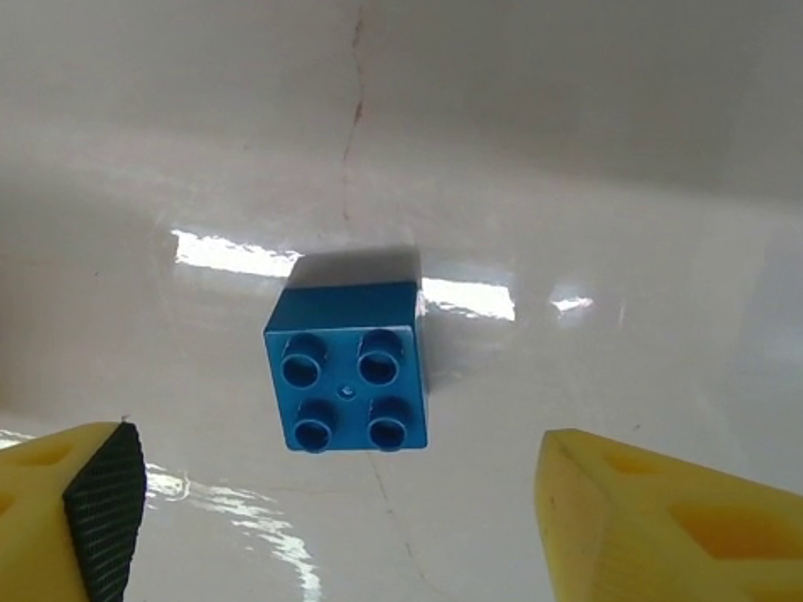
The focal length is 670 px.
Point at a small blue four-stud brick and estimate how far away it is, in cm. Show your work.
Position in the image: (350, 380)
Edge pixels: (341, 286), (349, 448)
Apparent span = √((349 − 341)² + (448 − 286)²) = 162 px
Actual span ≈ 3.5 cm
Depth = focal length × actual span / apparent span = 670 × 3.5 / 162 = 14.5 cm
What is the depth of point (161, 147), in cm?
14.6
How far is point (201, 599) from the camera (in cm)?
19.7
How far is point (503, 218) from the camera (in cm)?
14.0
